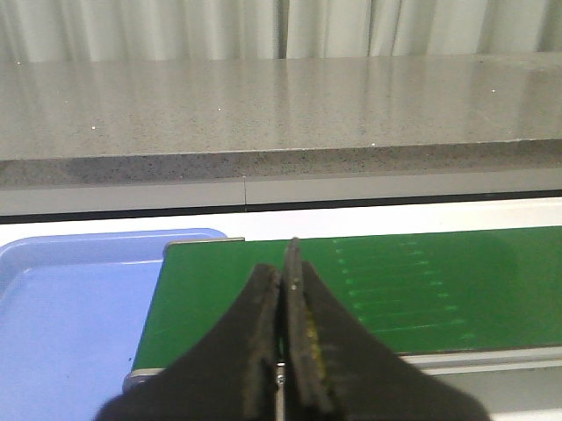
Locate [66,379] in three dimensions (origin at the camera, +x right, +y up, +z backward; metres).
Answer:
(-0.182, -0.158, -0.370)

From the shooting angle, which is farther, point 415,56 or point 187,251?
point 415,56

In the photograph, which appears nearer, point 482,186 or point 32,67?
point 482,186

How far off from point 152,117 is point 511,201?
56.9 centimetres

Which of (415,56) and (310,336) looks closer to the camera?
(310,336)

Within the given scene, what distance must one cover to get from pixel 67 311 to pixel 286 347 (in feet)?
1.34

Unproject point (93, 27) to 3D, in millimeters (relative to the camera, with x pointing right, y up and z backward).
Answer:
(-447, 394, -1040)

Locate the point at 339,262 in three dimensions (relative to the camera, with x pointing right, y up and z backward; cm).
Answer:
(5.3, -6.4, -39.9)

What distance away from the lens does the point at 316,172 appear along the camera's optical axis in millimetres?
603

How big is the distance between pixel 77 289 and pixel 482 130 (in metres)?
0.58

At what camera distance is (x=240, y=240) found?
43.1cm

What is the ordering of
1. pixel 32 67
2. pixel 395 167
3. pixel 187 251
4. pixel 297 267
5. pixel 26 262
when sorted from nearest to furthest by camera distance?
pixel 297 267 → pixel 187 251 → pixel 26 262 → pixel 395 167 → pixel 32 67

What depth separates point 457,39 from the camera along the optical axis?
113.5 cm

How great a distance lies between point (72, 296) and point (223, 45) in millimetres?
784

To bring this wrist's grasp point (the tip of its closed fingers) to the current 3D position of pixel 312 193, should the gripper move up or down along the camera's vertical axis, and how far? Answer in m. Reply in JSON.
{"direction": "up", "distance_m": 0.032}

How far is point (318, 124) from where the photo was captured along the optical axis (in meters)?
0.67

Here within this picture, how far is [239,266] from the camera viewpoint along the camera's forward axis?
0.40 m

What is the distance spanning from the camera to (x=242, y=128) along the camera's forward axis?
0.66 metres

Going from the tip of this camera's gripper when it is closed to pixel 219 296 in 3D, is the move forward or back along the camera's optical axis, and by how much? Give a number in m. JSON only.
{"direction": "forward", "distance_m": 0.245}

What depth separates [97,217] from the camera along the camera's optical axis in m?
0.60

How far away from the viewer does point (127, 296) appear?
1.496 feet

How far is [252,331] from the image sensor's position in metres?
0.08

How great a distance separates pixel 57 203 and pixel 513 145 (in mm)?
628

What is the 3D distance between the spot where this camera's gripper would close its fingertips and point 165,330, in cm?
24.1

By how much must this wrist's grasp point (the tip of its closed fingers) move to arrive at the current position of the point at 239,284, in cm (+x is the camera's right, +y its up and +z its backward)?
(-3.6, -4.6, -25.8)

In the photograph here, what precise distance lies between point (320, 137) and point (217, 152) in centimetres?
15.2

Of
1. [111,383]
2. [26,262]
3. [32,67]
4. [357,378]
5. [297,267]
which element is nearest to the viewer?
[357,378]
